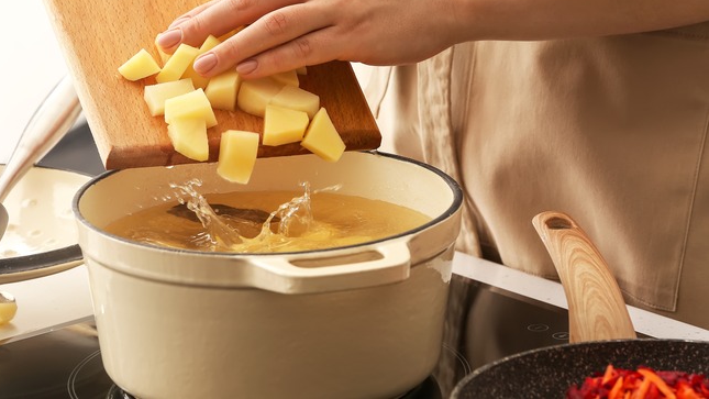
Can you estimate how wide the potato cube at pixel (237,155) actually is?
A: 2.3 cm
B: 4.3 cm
A
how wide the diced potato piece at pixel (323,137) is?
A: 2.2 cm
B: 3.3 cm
A
